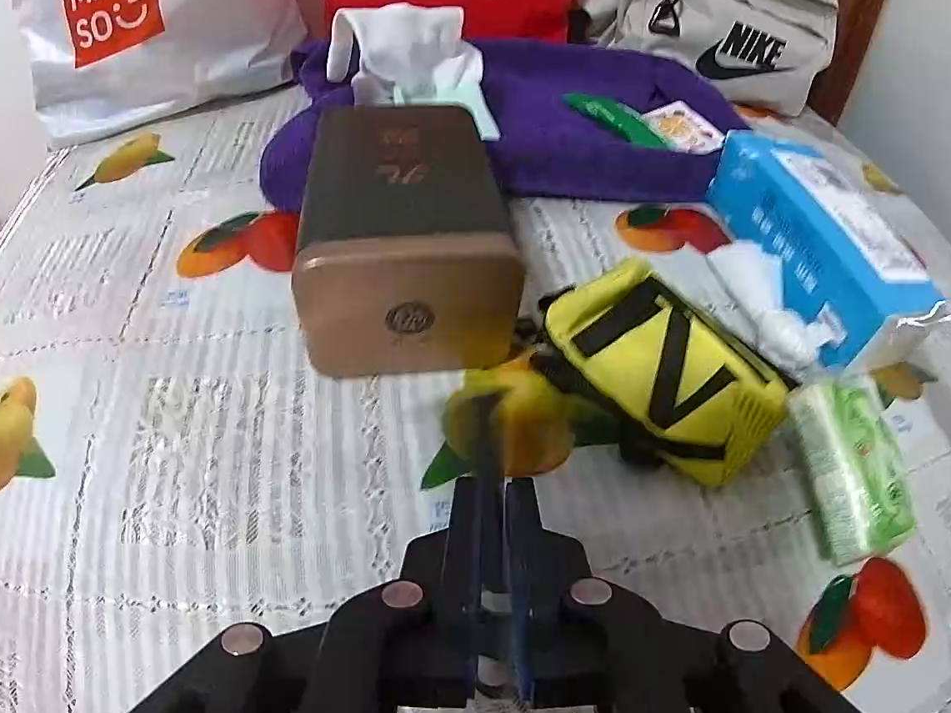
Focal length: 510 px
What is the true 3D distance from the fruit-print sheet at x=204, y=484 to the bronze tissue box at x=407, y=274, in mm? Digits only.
106
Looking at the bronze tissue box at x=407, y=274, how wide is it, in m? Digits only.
0.073
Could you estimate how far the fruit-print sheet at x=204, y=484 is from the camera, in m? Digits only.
0.162
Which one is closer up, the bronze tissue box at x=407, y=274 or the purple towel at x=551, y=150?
bronze tissue box
